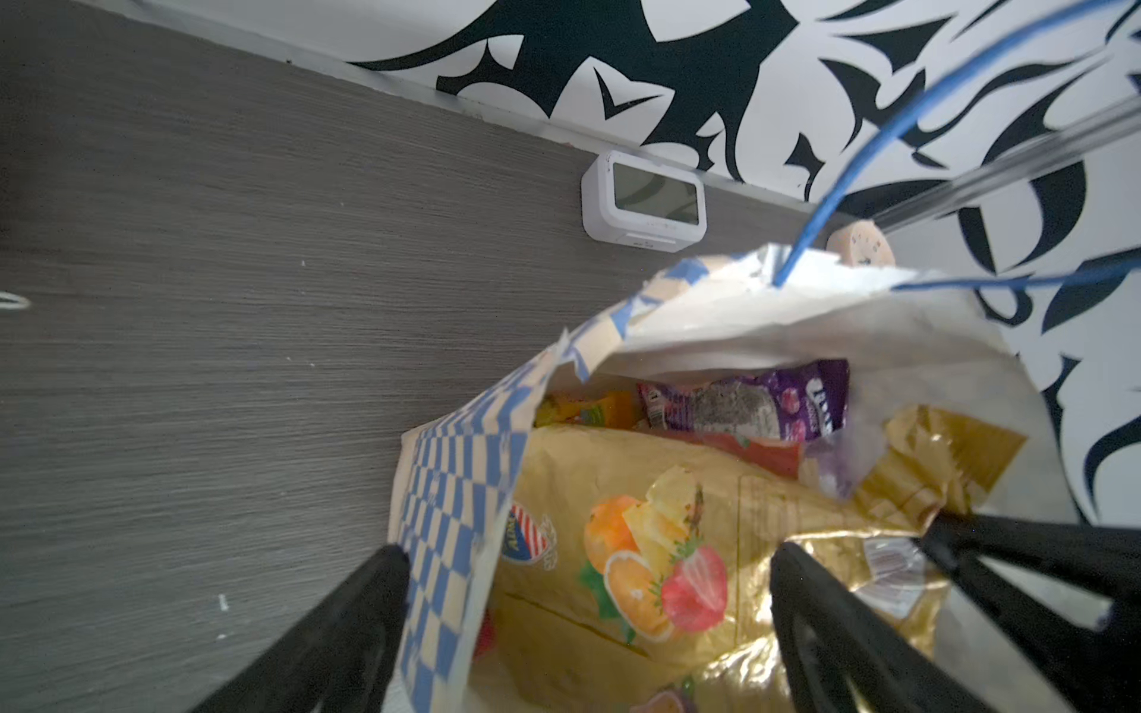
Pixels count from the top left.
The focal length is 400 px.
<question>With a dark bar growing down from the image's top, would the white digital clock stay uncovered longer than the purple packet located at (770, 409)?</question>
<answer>No.</answer>
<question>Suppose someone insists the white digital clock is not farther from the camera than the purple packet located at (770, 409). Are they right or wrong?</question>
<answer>Wrong.</answer>
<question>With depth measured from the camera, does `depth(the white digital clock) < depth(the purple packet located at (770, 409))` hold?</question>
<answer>No.</answer>
